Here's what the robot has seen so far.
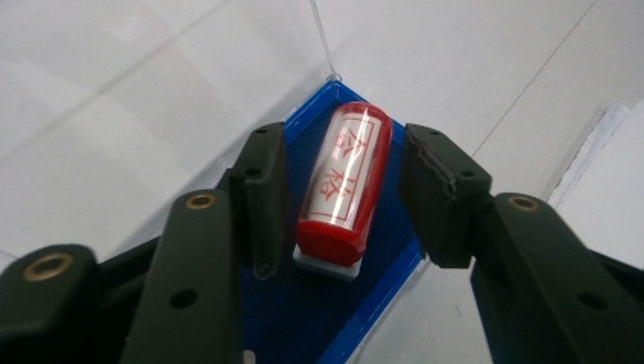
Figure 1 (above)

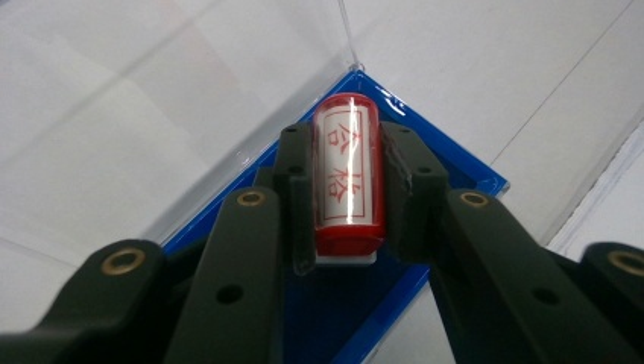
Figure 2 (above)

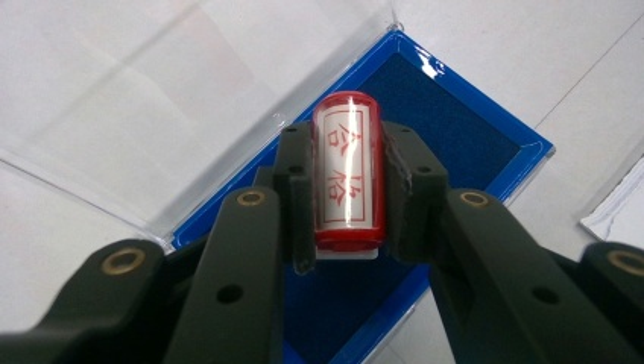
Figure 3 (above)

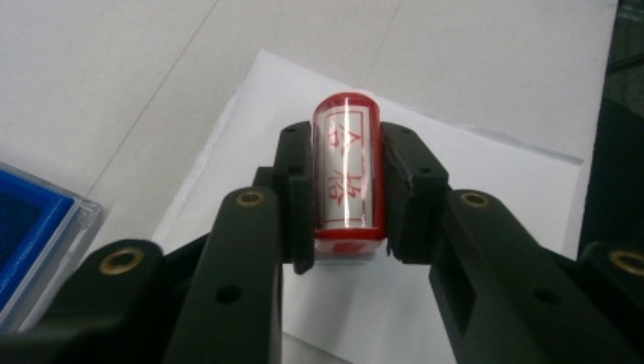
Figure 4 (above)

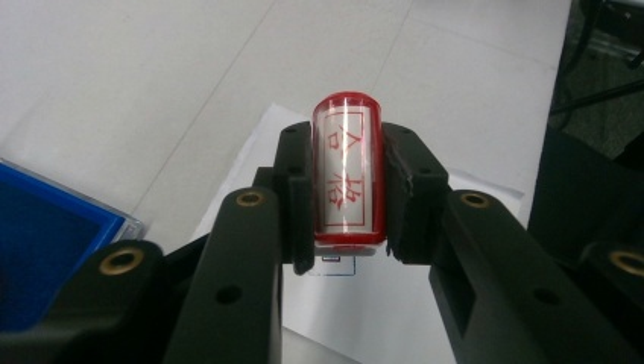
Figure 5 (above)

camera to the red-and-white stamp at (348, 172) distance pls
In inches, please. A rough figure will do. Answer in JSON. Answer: {"result_in": 4}
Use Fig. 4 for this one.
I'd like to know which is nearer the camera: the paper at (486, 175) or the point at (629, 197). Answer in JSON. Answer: {"result": "paper at (486, 175)"}
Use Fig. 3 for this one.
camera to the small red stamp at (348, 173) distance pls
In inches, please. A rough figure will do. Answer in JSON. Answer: {"result_in": 4}
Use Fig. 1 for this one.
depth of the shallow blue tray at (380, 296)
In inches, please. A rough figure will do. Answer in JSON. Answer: {"result_in": 5}
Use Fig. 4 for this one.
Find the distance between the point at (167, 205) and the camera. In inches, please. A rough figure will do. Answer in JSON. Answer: {"result_in": 6}
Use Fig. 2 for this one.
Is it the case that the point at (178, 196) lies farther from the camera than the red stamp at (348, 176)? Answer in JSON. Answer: {"result": true}
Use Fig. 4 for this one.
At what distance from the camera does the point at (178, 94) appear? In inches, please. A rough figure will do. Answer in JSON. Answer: {"result_in": 6}
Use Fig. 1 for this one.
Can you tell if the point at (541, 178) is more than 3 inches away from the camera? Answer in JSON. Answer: {"result": true}
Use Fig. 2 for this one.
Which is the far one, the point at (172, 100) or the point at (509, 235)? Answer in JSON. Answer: {"result": "point at (172, 100)"}
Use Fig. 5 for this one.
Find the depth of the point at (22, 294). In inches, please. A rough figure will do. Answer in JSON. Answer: {"result_in": 6}
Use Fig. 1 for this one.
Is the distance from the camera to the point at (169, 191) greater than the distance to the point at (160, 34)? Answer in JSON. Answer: {"result": false}
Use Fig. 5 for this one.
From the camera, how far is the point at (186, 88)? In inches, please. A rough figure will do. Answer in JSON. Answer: {"result_in": 8}
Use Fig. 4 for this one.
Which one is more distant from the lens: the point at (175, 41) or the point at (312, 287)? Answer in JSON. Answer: {"result": "point at (175, 41)"}
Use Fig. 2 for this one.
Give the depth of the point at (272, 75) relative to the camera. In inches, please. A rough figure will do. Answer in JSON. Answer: {"result_in": 7}
